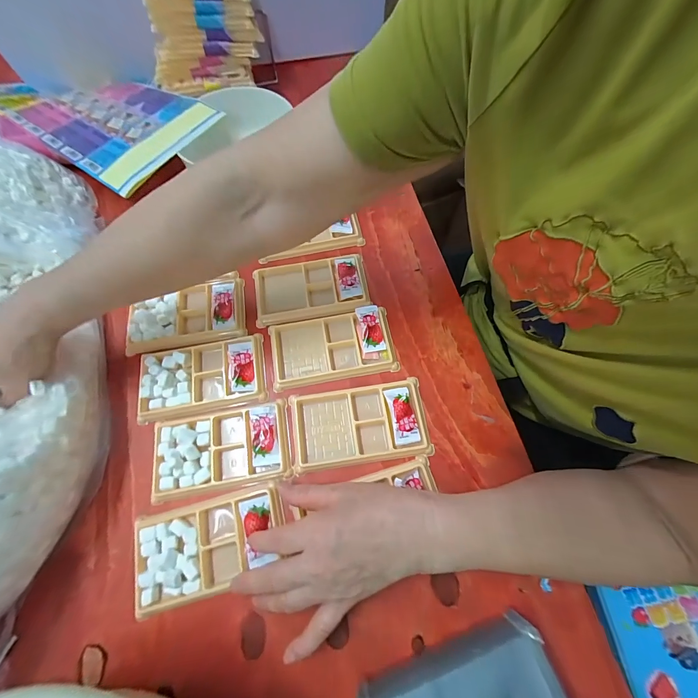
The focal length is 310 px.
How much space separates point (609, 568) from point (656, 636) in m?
0.266

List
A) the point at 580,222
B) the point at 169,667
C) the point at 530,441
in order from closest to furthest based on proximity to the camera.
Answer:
1. the point at 580,222
2. the point at 169,667
3. the point at 530,441

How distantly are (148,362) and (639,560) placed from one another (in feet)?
1.553

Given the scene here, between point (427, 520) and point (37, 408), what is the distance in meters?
0.351

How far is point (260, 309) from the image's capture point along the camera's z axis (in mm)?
376

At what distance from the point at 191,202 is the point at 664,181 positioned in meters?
0.282

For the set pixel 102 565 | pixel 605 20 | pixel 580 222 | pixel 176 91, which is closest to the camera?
pixel 605 20

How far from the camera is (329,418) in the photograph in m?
0.331

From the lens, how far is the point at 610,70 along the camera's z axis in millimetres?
135

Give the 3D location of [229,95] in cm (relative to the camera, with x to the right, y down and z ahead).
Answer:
(-16.6, -35.3, 43.3)

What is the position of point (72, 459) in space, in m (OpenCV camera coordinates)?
(-0.252, 0.100, 0.283)

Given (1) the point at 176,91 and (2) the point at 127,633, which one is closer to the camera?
(2) the point at 127,633

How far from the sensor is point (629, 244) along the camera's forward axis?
166 millimetres

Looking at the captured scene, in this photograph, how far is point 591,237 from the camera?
178 mm

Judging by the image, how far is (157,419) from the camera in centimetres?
33.2

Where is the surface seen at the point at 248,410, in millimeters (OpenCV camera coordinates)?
(-104, 63, 323)

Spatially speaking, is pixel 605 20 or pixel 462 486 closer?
pixel 605 20

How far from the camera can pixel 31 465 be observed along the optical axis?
0.829 feet

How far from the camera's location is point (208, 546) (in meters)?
0.280

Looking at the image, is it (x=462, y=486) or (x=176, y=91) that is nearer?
(x=462, y=486)

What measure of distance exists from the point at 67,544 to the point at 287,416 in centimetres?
23.3

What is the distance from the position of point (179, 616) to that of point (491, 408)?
1.135 ft

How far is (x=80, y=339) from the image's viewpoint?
0.337m
